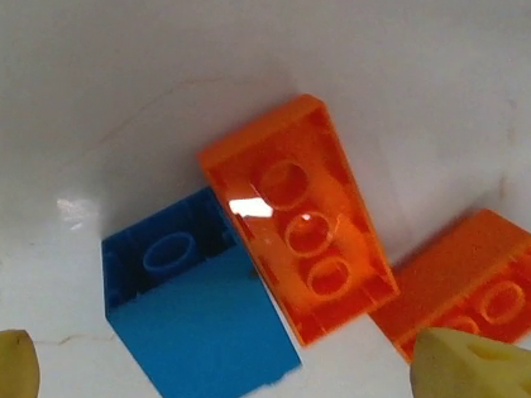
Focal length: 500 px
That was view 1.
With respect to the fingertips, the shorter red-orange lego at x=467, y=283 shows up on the right side of the frame.
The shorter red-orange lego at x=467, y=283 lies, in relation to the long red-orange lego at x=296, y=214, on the right side of it in the image.
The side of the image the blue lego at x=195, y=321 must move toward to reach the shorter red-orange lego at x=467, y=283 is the right.
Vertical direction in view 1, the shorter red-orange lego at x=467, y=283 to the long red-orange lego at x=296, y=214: up.
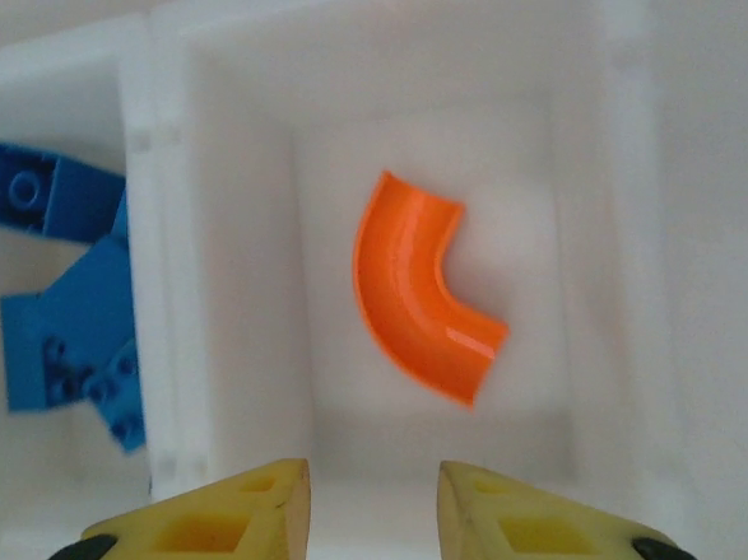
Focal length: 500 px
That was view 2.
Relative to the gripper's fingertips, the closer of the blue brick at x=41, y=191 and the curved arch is the curved arch.
